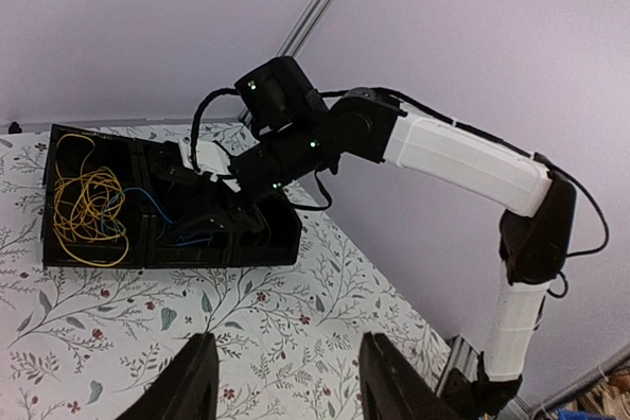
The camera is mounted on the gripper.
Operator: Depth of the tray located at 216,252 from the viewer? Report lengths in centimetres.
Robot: 45.7 centimeters
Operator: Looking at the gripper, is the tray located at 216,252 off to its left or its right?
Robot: Left
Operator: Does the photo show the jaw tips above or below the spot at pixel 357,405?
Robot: Above
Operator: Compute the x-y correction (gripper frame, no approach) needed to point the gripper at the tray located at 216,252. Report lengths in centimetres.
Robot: Left by 9.4 centimeters, then down by 21.1 centimeters
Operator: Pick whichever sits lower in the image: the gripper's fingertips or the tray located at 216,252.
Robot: The gripper's fingertips
